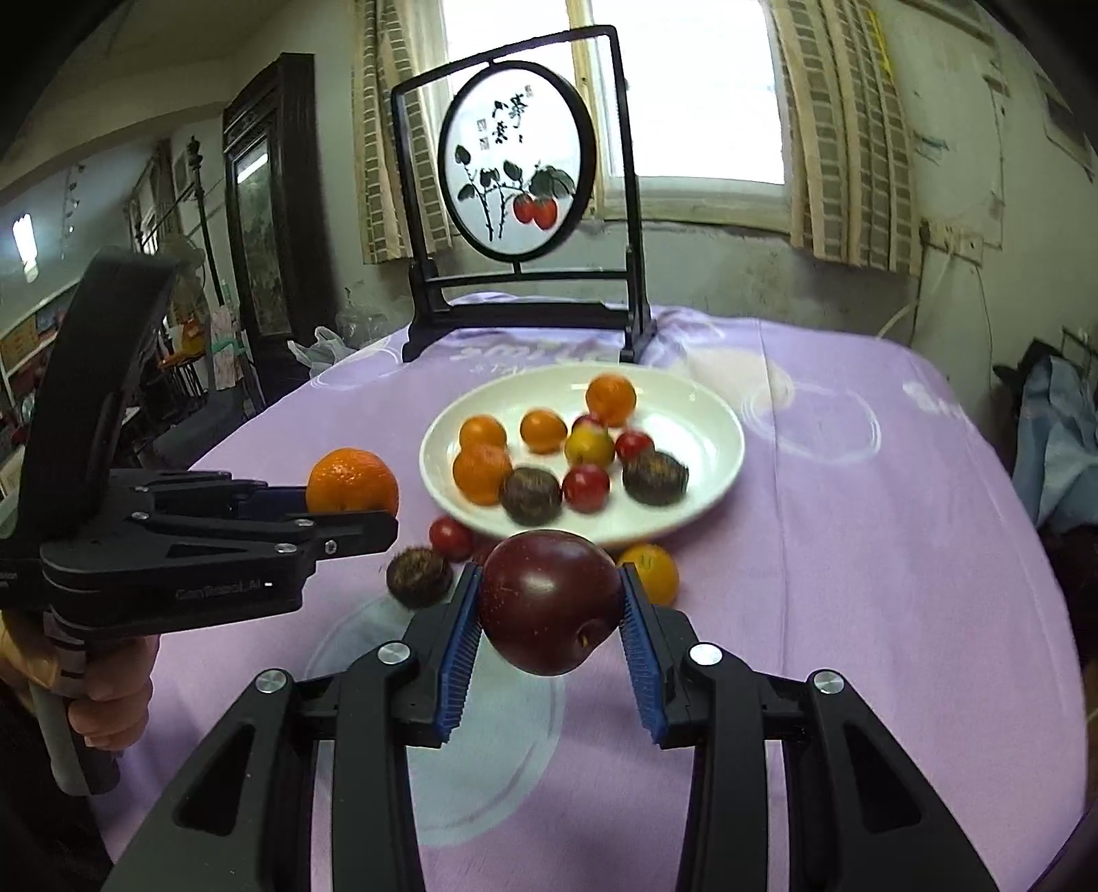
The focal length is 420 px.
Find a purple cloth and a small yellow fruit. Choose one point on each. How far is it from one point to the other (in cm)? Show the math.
Purple cloth: at (871, 543), depth ≈ 22.9 cm
Small yellow fruit: at (589, 444), depth ≈ 30.4 cm
Difference across the image ≈ 20.7 cm
Depth difference = 30.4 − 22.9 = 7.5 cm
Total distance = √(difference across the image² + depth difference²) = √(20.7² + 7.5²) = 22.0 cm
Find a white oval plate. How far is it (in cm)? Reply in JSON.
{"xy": [687, 423], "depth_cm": 36.2}
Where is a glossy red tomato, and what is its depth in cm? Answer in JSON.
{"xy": [631, 444], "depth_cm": 31.5}
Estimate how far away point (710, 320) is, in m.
0.571
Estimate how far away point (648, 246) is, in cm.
101.5
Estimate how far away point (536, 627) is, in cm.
9.7
